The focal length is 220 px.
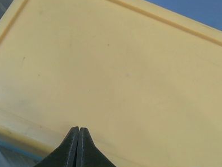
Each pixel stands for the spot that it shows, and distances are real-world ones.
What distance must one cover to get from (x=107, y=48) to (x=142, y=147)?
86mm

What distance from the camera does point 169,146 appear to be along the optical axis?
0.165 meters

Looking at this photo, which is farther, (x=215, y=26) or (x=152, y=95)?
(x=215, y=26)

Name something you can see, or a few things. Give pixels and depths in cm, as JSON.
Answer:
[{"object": "yellow lid", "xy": [131, 80], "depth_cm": 18.2}]

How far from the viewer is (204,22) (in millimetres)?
348

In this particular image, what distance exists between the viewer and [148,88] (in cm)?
18.2

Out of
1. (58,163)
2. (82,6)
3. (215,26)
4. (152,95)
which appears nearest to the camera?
(58,163)

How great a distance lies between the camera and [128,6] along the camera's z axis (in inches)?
8.40

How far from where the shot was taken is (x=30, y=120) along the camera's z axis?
14.9cm

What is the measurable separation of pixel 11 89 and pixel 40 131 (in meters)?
0.038

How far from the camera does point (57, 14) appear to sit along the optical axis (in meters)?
0.194

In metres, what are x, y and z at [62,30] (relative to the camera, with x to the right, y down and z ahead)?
(-0.041, -0.044, 0.188)

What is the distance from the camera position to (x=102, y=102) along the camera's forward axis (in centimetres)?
16.8

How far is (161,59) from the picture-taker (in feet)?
0.650

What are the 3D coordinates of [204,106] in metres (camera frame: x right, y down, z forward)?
(0.076, 0.019, 0.187)

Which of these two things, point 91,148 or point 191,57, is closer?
point 91,148

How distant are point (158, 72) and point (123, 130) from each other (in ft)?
0.199
